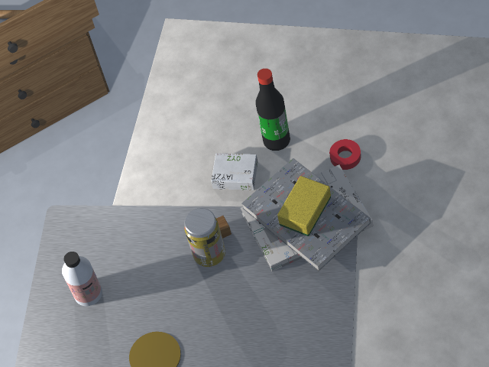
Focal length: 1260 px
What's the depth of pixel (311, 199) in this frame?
About 8.4 feet.
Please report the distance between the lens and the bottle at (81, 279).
About 8.2 feet.
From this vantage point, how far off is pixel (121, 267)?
About 8.6 feet.
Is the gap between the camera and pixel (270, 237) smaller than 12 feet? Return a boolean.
True
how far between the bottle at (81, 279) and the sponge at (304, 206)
About 1.5 feet.
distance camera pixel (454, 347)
About 8.0 feet.
